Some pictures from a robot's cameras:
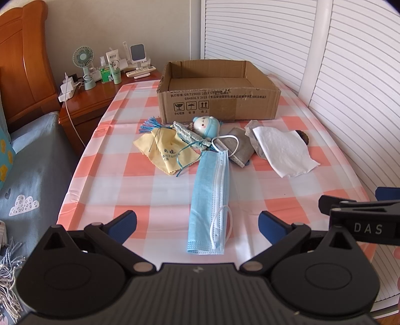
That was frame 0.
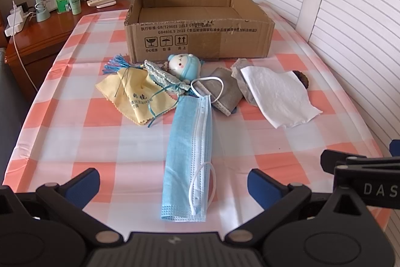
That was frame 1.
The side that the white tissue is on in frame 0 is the right.
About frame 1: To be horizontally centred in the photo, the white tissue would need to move left.
